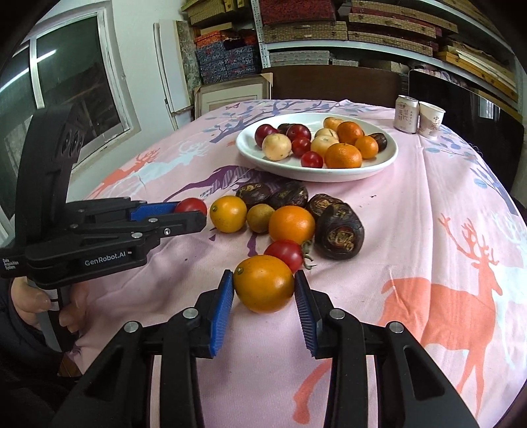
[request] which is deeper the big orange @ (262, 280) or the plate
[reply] That's the plate.
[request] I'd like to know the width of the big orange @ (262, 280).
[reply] Around 1.3 inches, I'd say.
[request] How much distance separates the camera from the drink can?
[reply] It's about 12.9 inches away.
